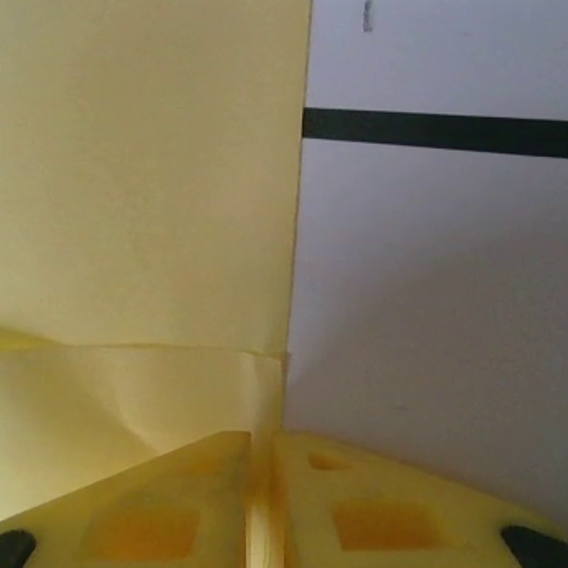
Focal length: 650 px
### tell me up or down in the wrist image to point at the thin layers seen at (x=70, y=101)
Up.

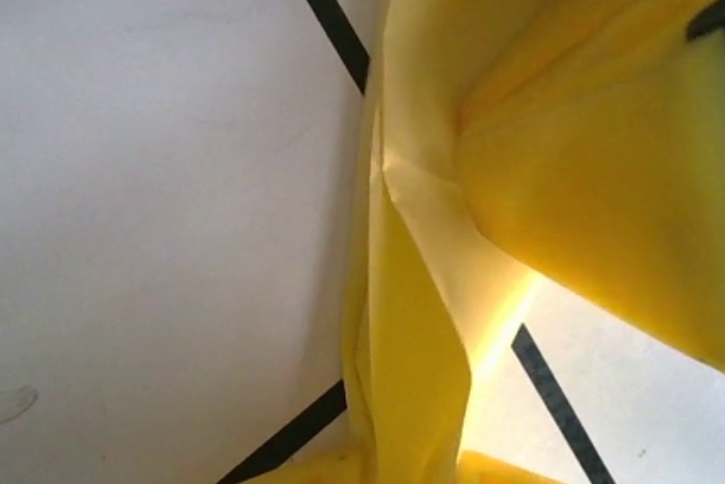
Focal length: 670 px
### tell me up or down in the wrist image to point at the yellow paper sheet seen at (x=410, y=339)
Up.

